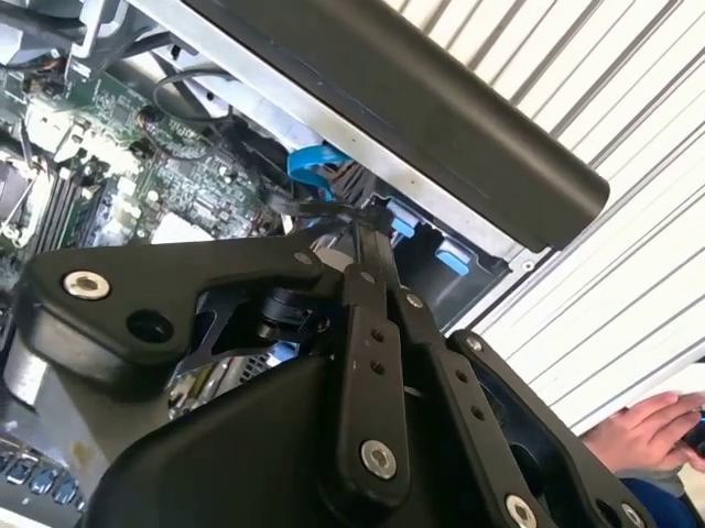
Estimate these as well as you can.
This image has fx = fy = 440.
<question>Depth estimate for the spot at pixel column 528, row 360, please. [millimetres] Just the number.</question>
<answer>417</answer>
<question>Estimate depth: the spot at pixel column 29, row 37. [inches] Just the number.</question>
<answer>9.1</answer>
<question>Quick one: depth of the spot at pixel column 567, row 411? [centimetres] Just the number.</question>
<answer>44.4</answer>
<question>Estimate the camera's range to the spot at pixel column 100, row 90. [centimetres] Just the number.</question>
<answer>31.9</answer>
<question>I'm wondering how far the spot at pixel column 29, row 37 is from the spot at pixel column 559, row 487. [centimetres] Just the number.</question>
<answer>30.6</answer>
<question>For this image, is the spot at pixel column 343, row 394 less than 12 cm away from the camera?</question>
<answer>Yes.</answer>
